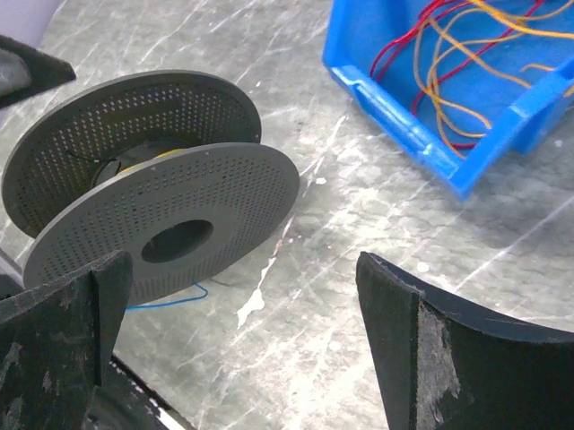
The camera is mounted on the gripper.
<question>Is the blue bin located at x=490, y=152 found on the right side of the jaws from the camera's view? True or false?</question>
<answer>true</answer>
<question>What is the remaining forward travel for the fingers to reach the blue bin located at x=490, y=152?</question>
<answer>Around 8.5 cm forward.</answer>
